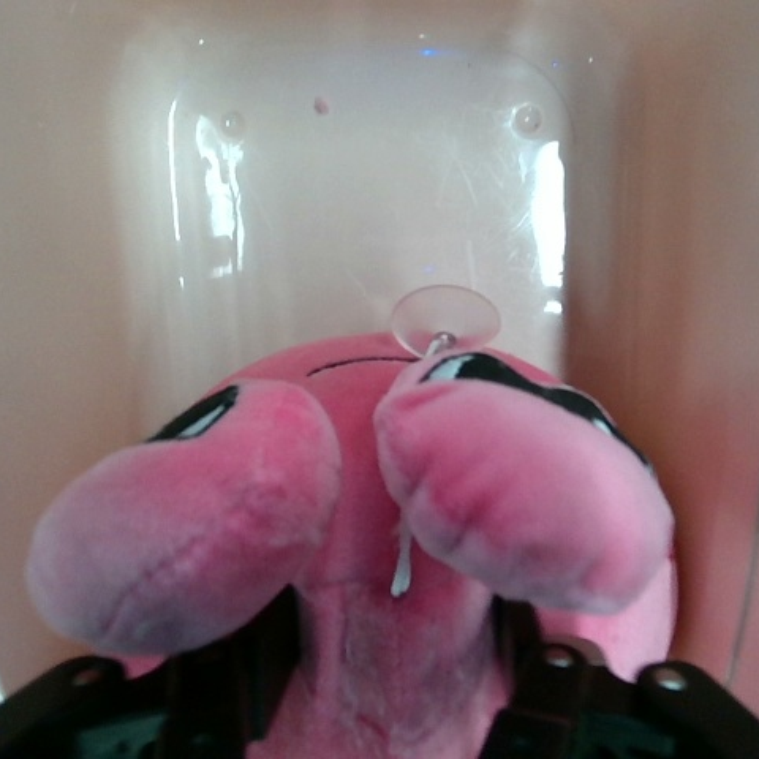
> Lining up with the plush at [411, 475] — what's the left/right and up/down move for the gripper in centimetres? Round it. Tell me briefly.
The move is 0 centimetres right and 5 centimetres up.
